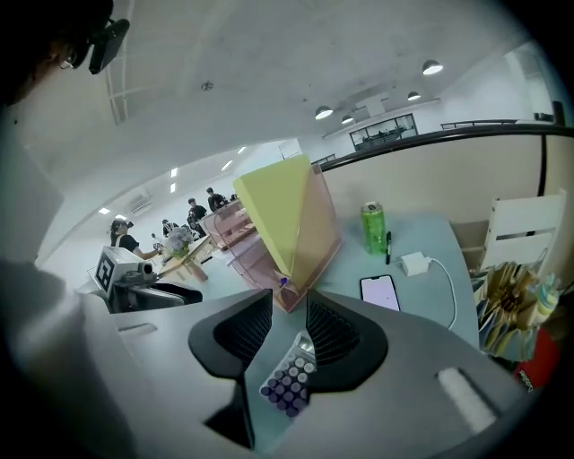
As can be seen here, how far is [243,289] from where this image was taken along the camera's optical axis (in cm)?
46.2

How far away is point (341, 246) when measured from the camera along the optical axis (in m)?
0.455

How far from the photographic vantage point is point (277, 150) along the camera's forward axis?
5178 mm

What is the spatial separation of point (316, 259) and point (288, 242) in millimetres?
126

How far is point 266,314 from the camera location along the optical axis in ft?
0.298

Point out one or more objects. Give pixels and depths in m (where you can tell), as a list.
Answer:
- green can [375, 228]: 0.305 m
- calculator [290, 376]

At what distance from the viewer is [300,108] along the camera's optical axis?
3641 millimetres

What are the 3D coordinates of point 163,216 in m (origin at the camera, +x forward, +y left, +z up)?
(3.815, 4.462, 0.221)

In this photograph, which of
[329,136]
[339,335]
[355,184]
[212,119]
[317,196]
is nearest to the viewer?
[339,335]

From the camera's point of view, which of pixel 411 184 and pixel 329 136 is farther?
pixel 329 136

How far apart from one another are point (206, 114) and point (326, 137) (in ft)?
17.346

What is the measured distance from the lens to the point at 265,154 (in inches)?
200.40

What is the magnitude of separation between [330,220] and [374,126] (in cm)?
691.9

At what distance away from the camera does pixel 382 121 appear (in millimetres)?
4197

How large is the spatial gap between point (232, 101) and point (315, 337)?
404.5 centimetres

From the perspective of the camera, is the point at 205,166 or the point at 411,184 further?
the point at 205,166

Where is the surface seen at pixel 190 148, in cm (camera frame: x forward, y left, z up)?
(219.9, 200.0, 152.6)

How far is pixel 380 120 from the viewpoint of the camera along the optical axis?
4219 millimetres
